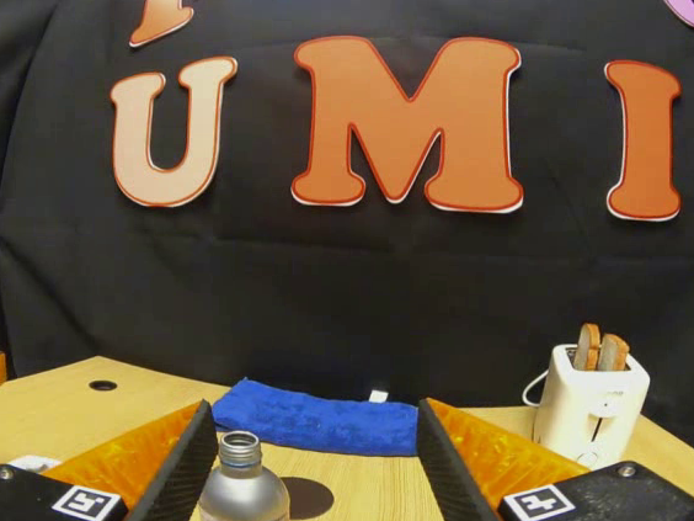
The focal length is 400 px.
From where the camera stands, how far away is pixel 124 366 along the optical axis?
0.712m

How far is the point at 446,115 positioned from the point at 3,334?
3.794ft

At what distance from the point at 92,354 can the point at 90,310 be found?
119 millimetres

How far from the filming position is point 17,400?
44.7 centimetres

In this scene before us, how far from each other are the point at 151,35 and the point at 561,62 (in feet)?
2.714

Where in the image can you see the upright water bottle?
[246,511]

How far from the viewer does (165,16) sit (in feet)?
2.162

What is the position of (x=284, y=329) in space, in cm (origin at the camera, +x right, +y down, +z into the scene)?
(-10.2, 13.2, 64.7)

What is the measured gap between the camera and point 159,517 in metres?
0.074

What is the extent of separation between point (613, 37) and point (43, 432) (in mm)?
1125

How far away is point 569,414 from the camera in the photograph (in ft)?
1.202

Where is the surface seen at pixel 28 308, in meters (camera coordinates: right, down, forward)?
(-0.773, 0.151, 0.730)

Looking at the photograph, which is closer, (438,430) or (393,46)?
(438,430)

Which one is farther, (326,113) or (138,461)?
(326,113)

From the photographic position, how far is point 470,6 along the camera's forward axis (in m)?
0.511

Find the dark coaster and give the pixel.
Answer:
(304,496)

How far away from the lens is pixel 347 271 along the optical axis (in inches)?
23.82

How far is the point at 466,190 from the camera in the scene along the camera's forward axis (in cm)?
53.7
